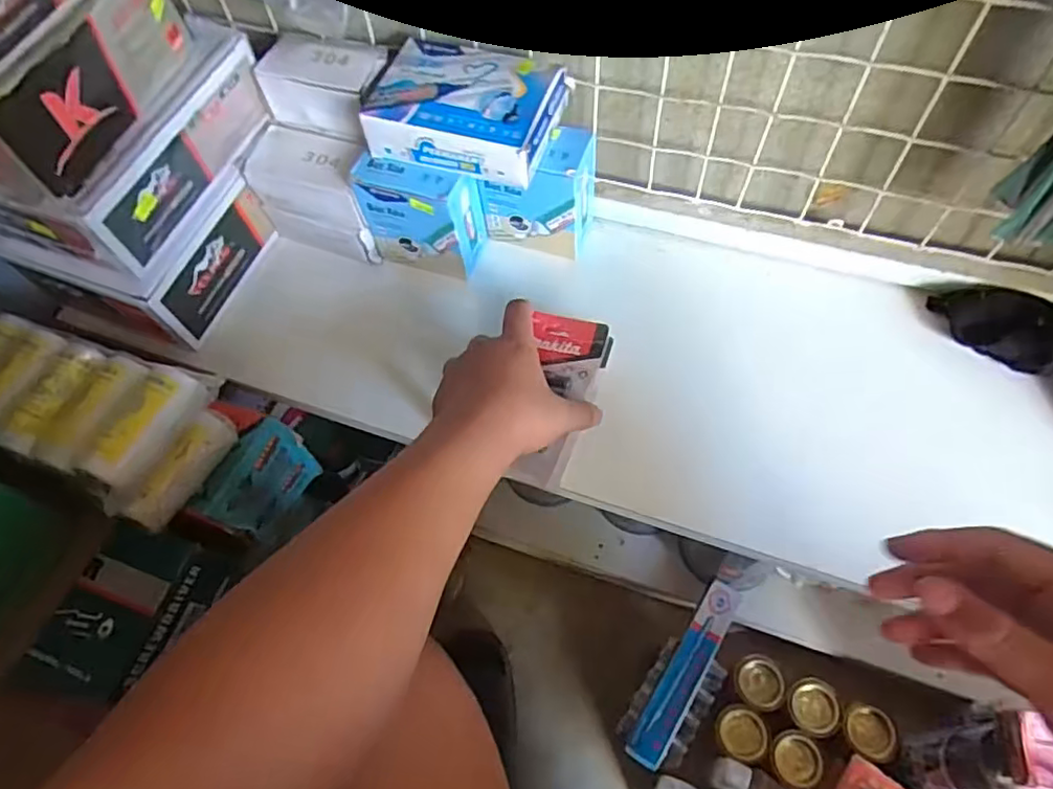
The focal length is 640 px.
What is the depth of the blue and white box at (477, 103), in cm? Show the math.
Endpoints: (368, 89), (554, 129)
Actual size ≈ 15.7 cm
Size in pixels = √((554 − 368)² + (129 − 89)²) = 190 px
Depth = focal length × actual size / size in pixels = 640 × 15.7 / 190 = 52.9 cm
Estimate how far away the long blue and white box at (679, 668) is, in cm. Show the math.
Endpoints: (728, 585), (638, 763)
Actual size ≈ 21.3 cm
Size in pixels = √((728 − 638)² + (763 − 585)²) = 199 px
Depth = focal length × actual size / size in pixels = 640 × 21.3 / 199 = 68.5 cm
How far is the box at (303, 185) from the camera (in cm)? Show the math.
Endpoints: (269, 126), (376, 262)
Actual size ≈ 16.5 cm
Size in pixels = √((376 − 269)² + (262 − 126)²) = 173 px
Depth = focal length × actual size / size in pixels = 640 × 16.5 / 173 = 61.0 cm
